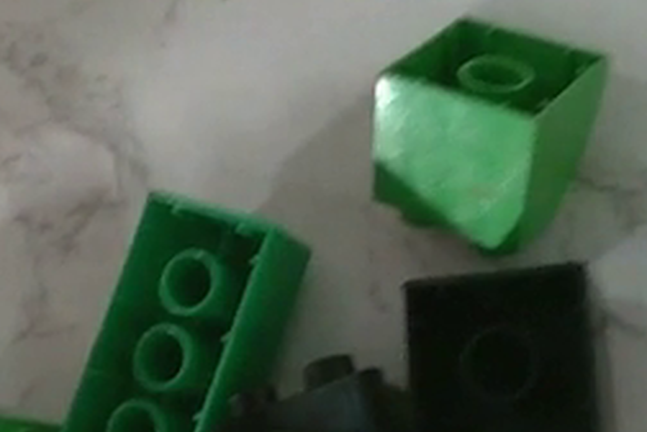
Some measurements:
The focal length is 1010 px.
(1) From this vantage point, how far off is the tipped green brick?
Solution: About 174 mm
(2) Before I do anything, I need to know how wide the tipped green brick is.
Solution: About 40 mm
